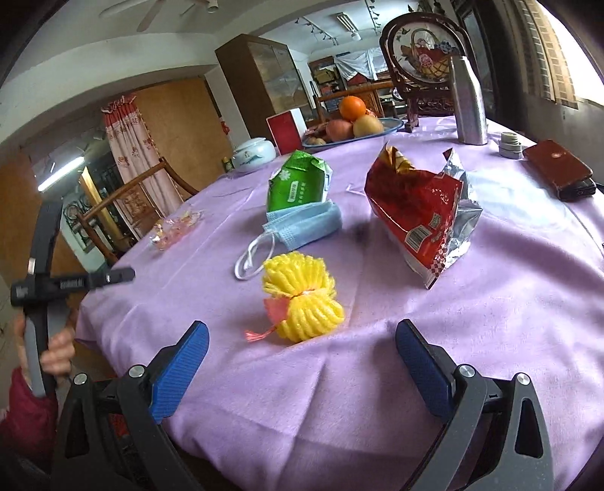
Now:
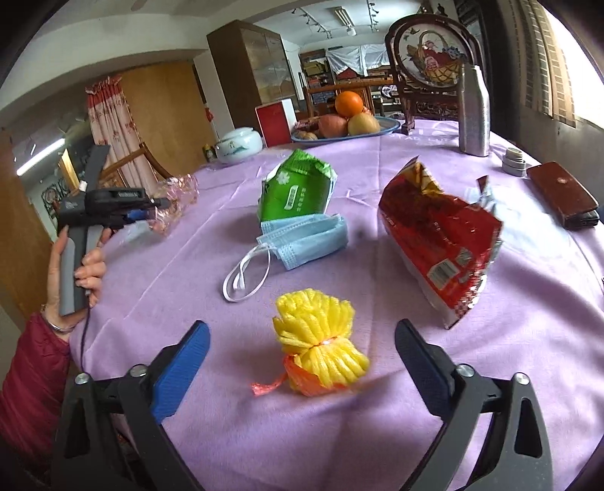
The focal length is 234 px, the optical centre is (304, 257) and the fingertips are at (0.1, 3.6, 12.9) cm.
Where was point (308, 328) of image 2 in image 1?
[285, 278]
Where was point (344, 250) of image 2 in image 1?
[339, 231]
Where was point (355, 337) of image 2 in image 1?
[341, 298]
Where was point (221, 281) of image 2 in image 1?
[234, 264]
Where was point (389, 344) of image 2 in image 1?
[371, 303]
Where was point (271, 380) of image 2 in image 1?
[263, 330]
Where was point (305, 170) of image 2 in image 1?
[303, 167]
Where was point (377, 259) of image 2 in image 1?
[367, 237]
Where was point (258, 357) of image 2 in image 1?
[259, 318]
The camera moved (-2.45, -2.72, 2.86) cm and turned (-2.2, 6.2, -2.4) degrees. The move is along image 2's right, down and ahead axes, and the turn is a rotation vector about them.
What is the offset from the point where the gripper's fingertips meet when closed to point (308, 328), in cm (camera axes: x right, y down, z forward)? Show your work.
In image 1: (285, 278)
Lens distortion: small
Without the rotation = (285, 278) rotated by (2.2, -6.2, 2.4) degrees = (259, 268)
Parallax in y = 268 − 328 = -60 px
Pixels from centre = 268 − 257 = 11 px
Depth = (focal length × move down − pixels from centre × move ahead) ÷ parallax = (234 × (-2.72) − 11 × 2.86) ÷ (-60) = (-636.48 − 31.46) ÷ (-60) = -667.94 ÷ (-60) = 11.1 cm
Right of the camera = (x − centre x) × depth ÷ focal length = (308 − 304) × 11.1 ÷ 234 = 0.2 cm
Down from the camera = (y − centre y) × depth ÷ focal length = (328 − 257) × 11.1 ÷ 234 = 3.4 cm
From the fingertips = (right, down, depth) − fingertips = (0.2, 3.4, 11.1) − (0.1, 3.6, 12.9) = (0.1, -0.2, -1.8) cm
If I closed now, would that point be between the fingertips? yes
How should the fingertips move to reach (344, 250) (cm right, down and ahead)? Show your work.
In image 1: (339, 231)
Lens distortion: small
Without the rotation = (339, 231) rotated by (2.2, -6.2, 2.4) degrees = (315, 223)
Parallax in x = 315 − 344 = -29 px
Pixels from centre = 315 − 304 = 11 px
Depth = (focal length × move right − pixels from centre × move ahead) ÷ parallax = (234 × (-2.45) − 11 × 2.86) ÷ (-29) = (-573.3 − 31.46) ÷ (-29) = -604.76 ÷ (-29) = 20.9 cm
Right of the camera = (x − centre x) × depth ÷ focal length = (344 − 304) × 20.9 ÷ 234 = 3.6 cm
Down from the camera = (y − centre y) × depth ÷ focal length = (250 − 257) × 20.9 ÷ 234 = -0.6 cm
From the fingertips = (right, down, depth) − fingertips = (3.6, -0.6, 20.9) − (0.1, 3.6, 12.9) = (3.5, -4.2, 8.0) cm
If I closed now, would that point be between the fingertips? no
